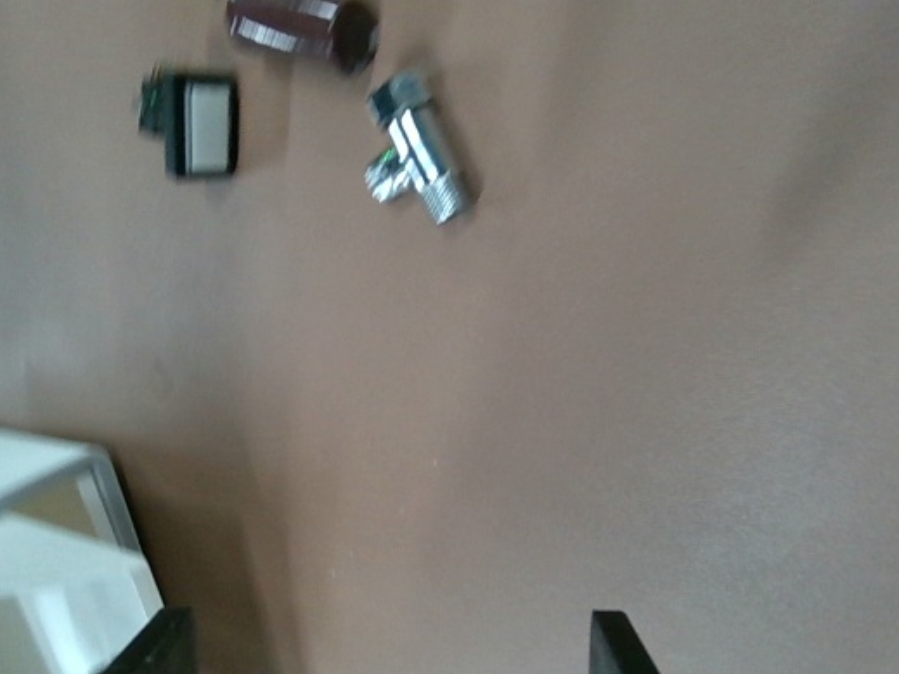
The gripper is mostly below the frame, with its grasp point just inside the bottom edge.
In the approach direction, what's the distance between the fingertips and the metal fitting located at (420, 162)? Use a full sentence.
The metal fitting located at (420, 162) lies ahead of the gripper tips, along the gripper axis, by 11.7 cm.
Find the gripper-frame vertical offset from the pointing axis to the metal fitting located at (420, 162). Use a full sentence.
The TCP, moving up or down in the tool frame to center on the metal fitting located at (420, 162), needs to go 14.5 cm up.
